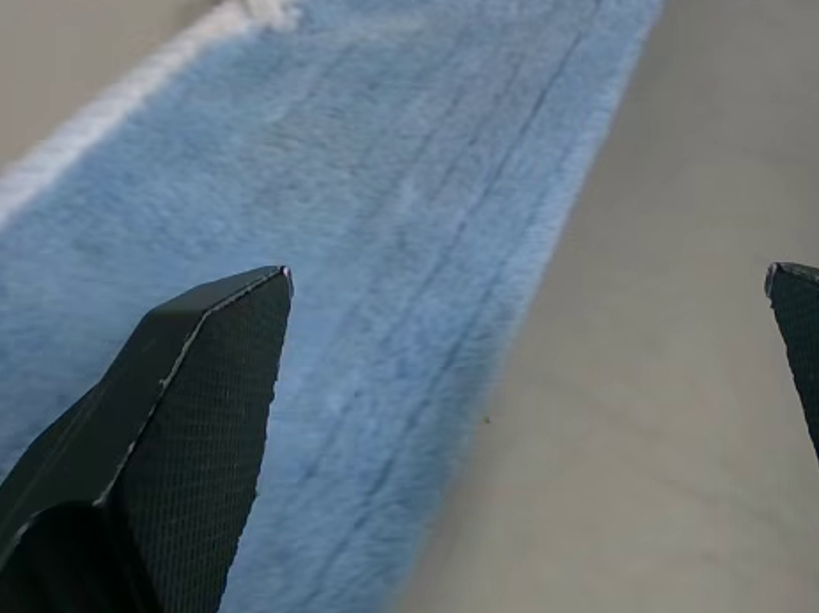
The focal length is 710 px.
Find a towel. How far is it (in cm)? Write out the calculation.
Pixel: (383, 126)
Opposite edges: (100, 102), (530, 295)
Size in the image = √((530 − 100)² + (295 − 102)²) = 471 px
Physical size ≈ 11.8 cm
Distance = focal length × physical size / size in the image = 710 × 11.8 / 471 = 17.8 cm
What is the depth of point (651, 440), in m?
0.158
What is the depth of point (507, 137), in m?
0.189
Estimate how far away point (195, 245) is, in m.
0.152
